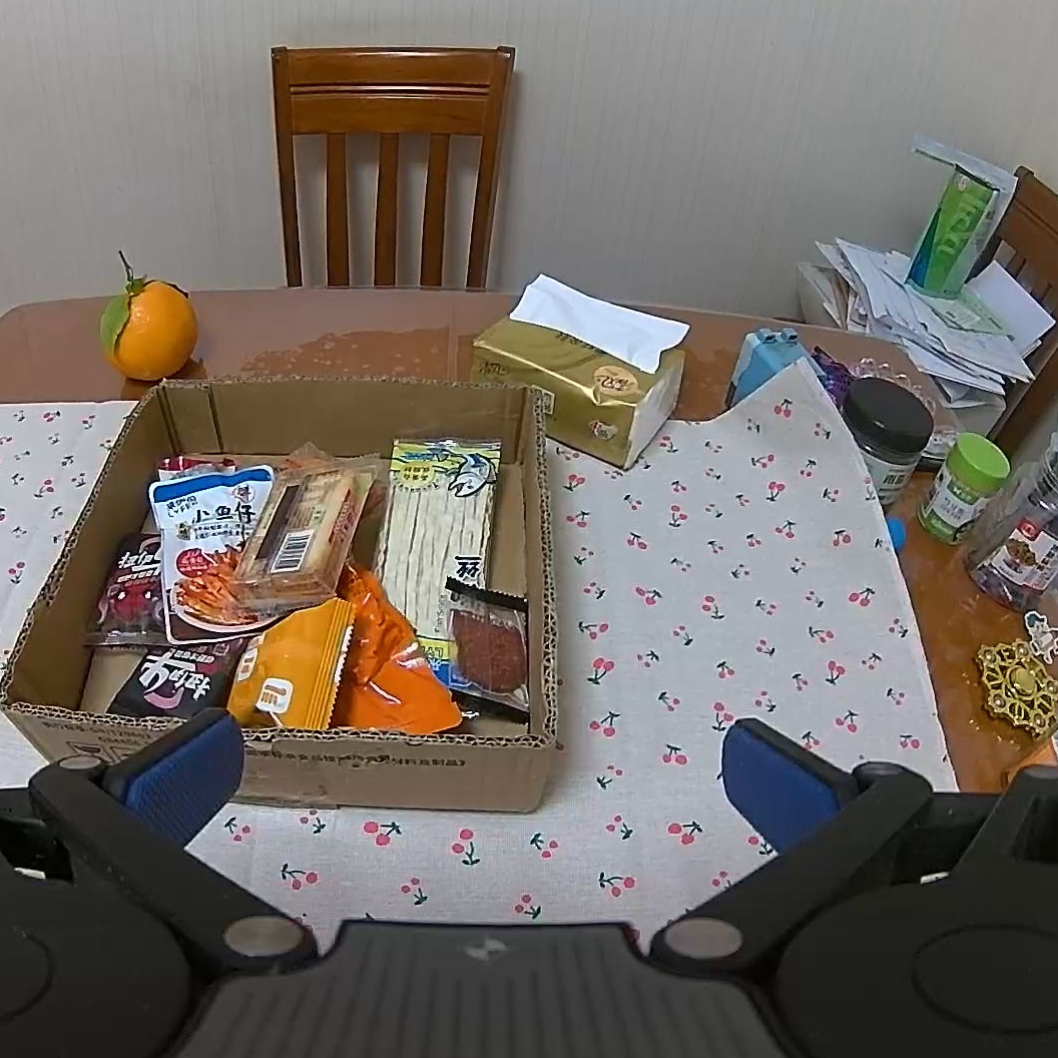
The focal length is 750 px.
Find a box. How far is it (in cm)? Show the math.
Pixel: (608, 410)
Edge pixels: (563, 442), (581, 341)
Span in the image = √((581 - 563)² + (442 - 341)²) = 103 px
Real span ≈ 7.4 cm
Distance from the camera = focal length × real span / span in the image = 750 × 7.4 / 103 = 53.9 cm
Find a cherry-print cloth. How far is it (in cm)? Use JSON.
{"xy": [724, 577], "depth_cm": 46.7}
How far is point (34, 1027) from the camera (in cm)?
3.9
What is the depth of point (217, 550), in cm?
39.7
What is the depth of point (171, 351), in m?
0.550
